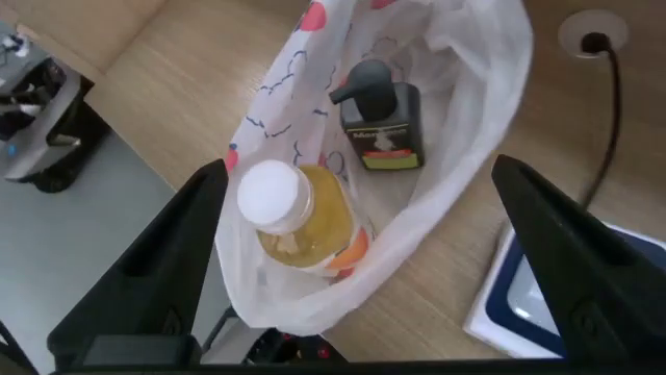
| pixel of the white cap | <297, 214> |
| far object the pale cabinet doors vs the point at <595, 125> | Not in view. |
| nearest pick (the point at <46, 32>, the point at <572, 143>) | The point at <572, 143>. |
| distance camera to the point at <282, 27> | 431 millimetres. |
